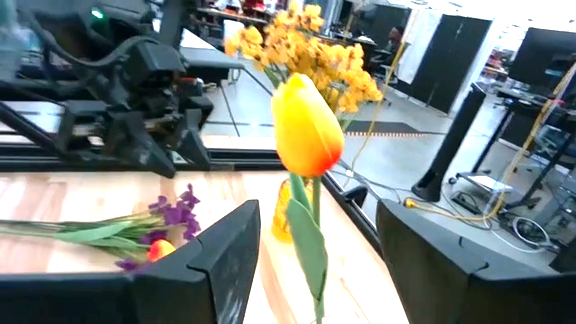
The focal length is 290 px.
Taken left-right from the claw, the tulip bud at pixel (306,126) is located 4 millimetres to the left.
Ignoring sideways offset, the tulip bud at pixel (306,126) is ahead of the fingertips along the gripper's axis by 28 millimetres.
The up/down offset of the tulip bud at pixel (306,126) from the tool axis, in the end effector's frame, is 26 millimetres up.
